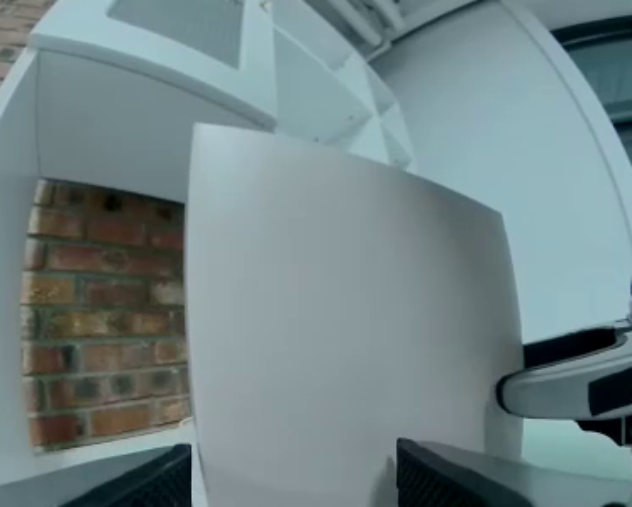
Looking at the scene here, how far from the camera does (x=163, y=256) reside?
1.561 ft

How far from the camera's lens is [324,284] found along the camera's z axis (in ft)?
0.333

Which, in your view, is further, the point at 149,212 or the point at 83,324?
the point at 149,212

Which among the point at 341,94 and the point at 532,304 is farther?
the point at 532,304

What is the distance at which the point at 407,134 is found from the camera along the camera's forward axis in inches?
39.06

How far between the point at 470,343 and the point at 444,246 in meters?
0.056

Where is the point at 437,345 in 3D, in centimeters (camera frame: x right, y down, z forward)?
(6.0, 4.2, 11.3)

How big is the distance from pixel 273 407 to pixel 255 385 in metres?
0.010

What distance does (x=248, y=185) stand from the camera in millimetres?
104

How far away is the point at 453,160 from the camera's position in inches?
42.11

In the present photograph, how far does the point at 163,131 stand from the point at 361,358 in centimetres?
36.6

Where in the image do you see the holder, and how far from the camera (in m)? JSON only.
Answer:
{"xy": [336, 395], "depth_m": 0.086}

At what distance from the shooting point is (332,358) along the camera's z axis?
0.299 ft

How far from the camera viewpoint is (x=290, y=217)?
0.349ft

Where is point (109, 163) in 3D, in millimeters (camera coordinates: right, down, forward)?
(-303, -153, 325)

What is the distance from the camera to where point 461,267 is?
0.144 metres

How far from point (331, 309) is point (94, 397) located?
0.476 m

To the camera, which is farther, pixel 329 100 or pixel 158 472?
pixel 329 100
